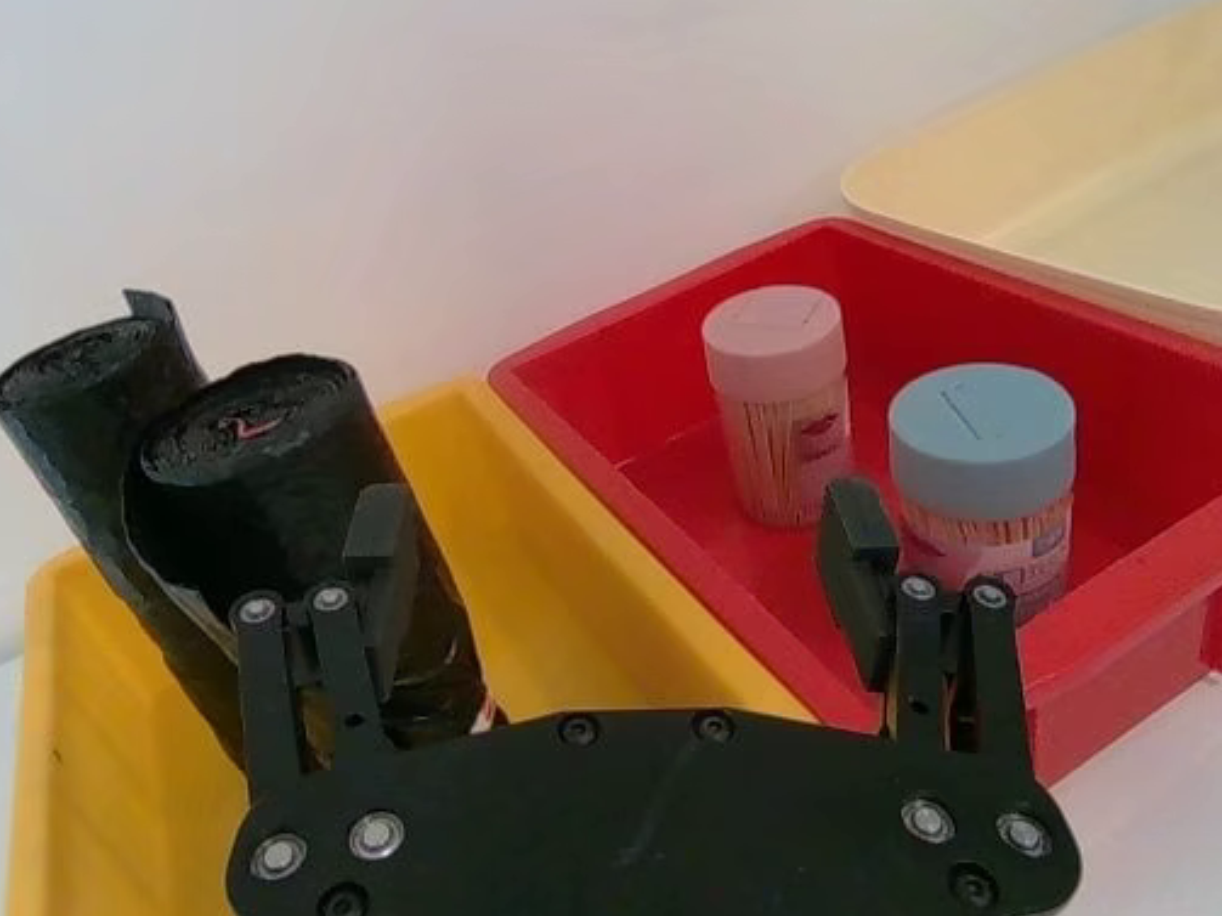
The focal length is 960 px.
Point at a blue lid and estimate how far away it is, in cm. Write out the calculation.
Position in the image: (980, 475)
Opposite edges: (890, 442), (1072, 442)
Apparent size = 1072 - 890 = 182 px
True size ≈ 5.0 cm
Distance = focal length × true size / apparent size = 960 × 5.0 / 182 = 26.4 cm
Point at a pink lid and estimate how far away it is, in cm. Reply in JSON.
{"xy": [773, 334], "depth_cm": 36.1}
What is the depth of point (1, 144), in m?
0.328
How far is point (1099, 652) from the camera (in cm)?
23.4
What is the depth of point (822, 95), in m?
0.519
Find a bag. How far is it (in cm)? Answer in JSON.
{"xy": [280, 484], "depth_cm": 18.6}
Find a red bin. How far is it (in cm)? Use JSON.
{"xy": [1191, 360], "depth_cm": 31.7}
